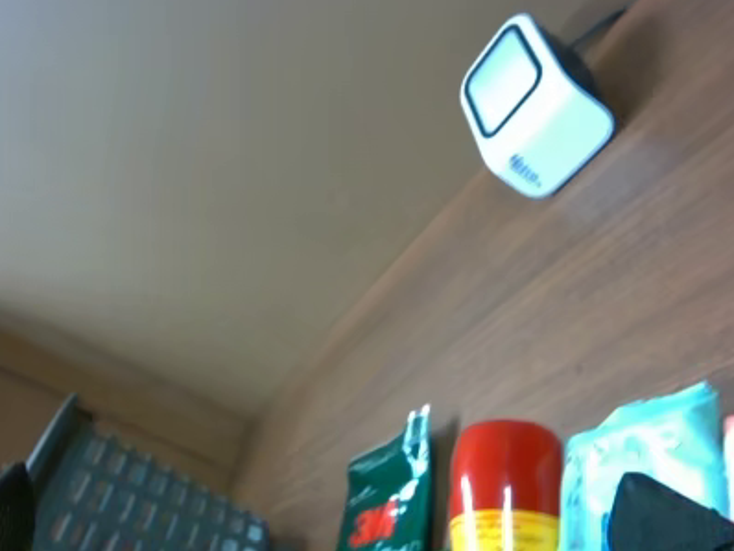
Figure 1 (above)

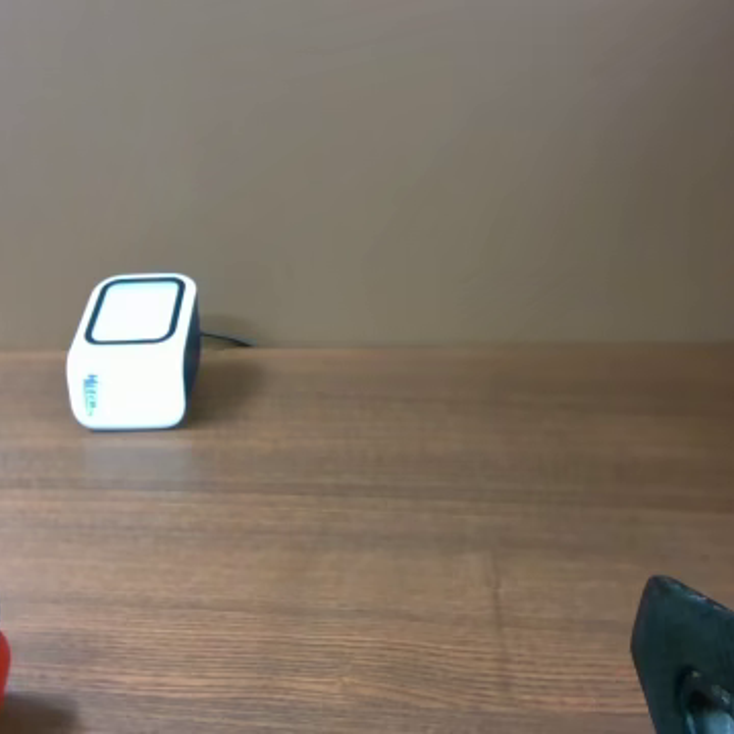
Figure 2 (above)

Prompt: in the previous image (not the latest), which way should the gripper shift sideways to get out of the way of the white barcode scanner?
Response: left

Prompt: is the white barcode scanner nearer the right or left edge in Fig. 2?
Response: left

